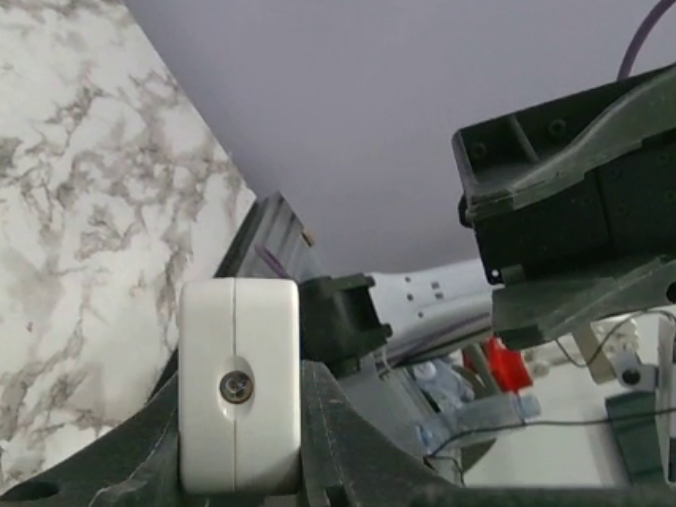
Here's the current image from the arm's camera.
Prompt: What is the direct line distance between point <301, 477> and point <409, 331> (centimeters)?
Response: 47 centimeters

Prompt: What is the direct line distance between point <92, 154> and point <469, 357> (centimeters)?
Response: 110 centimeters

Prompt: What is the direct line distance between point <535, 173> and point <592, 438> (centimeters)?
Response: 269 centimeters

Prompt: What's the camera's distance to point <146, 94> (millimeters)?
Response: 654 millimeters

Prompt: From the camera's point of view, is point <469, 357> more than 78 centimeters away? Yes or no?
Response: yes

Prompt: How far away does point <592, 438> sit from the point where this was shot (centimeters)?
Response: 257 centimeters

